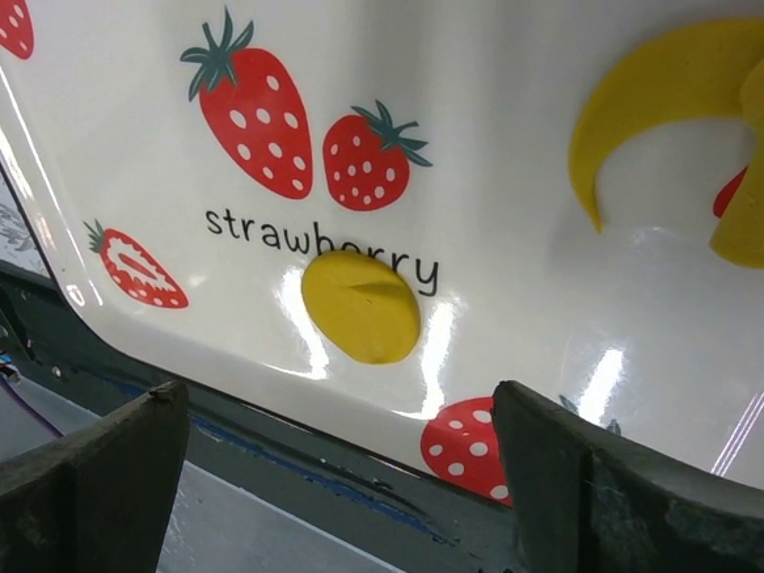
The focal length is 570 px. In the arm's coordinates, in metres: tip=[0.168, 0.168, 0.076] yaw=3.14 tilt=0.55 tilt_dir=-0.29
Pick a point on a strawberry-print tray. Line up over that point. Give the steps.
Strawberry-print tray: at (235, 137)
Where the gripper would land: (443, 258)
Error right in the image ≈ -0.085 m
Error up in the image ≈ 0.026 m
Image right, in the arm's axes = (cos(yaw), sin(yaw)) = (cos(3.14), sin(3.14)) = (-1.000, 0.002)
Image up, in the arm's axes = (-sin(yaw), cos(yaw)) = (-0.002, -1.000)
Move = error right · image right + error up · image up = -0.085 · (-1.000, 0.002) + 0.026 · (-0.002, -1.000) = (0.085, -0.026) m
New position = tip + move = (0.168, 0.168) + (0.085, -0.026) = (0.253, 0.142) m
Distance to move = √(0.085² + (-0.026)²) = 0.089 m
Lined up before moving (within 0.02 m)? 0.089 ≥ 0.02, so no
